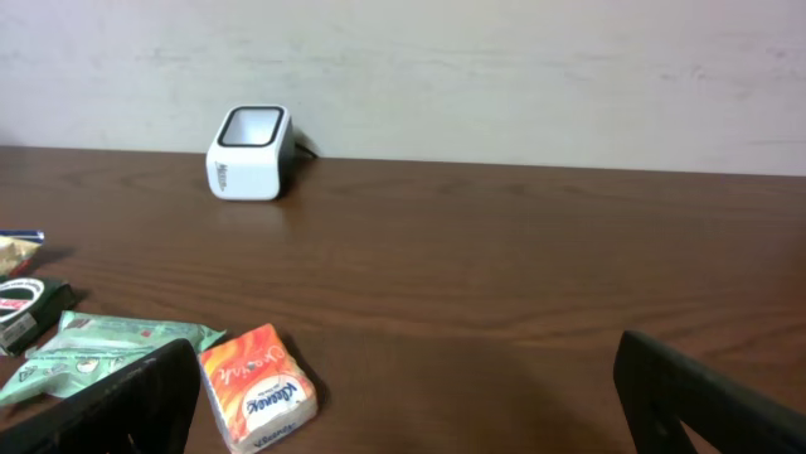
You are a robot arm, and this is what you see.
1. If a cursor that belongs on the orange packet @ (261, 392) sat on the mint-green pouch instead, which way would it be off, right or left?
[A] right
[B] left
B
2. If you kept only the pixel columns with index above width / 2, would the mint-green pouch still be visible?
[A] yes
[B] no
B
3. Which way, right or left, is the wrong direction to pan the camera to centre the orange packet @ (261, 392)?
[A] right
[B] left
A
